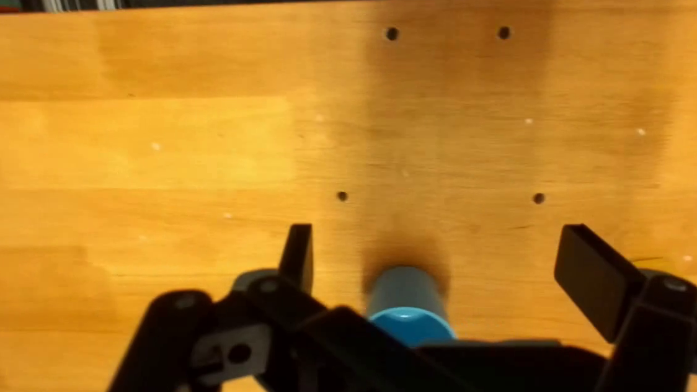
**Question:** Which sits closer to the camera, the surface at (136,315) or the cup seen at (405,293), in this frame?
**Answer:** the cup seen at (405,293)

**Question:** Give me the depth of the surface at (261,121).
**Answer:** 373 millimetres

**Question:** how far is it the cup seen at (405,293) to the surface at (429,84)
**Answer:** 162 millimetres

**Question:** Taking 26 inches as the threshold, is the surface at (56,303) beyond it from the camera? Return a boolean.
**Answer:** false

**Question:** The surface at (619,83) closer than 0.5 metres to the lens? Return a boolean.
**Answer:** true

